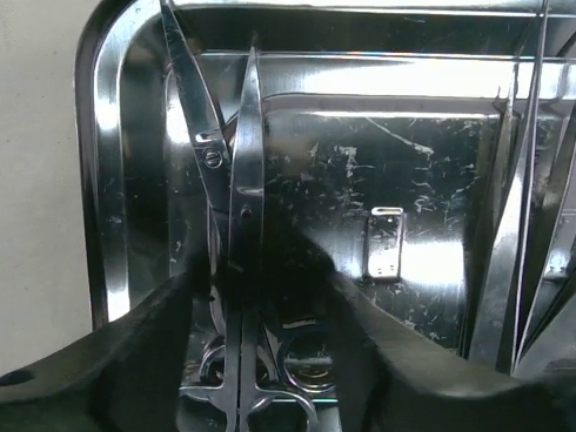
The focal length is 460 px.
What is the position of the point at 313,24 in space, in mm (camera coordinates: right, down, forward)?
(7, -56, 131)

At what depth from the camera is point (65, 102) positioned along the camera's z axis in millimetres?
137

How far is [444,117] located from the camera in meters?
0.140

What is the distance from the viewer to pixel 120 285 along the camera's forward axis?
0.147 metres

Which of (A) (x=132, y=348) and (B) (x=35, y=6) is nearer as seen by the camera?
(A) (x=132, y=348)

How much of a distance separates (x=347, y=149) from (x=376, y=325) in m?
0.062

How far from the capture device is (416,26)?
13.2 cm

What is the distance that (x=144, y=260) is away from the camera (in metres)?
0.147

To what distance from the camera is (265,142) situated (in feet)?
0.460

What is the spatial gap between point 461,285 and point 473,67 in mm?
70

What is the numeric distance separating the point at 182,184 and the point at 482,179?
9.5cm

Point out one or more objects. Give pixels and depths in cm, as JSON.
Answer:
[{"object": "tray", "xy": [113, 152], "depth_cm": 13.7}]

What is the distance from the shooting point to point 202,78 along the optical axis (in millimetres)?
133

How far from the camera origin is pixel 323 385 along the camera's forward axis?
0.160 metres

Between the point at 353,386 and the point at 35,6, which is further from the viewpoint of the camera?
the point at 35,6

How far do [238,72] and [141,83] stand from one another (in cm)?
2.9

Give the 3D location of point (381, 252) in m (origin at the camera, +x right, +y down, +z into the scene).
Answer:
(0.030, 0.012, 0.150)
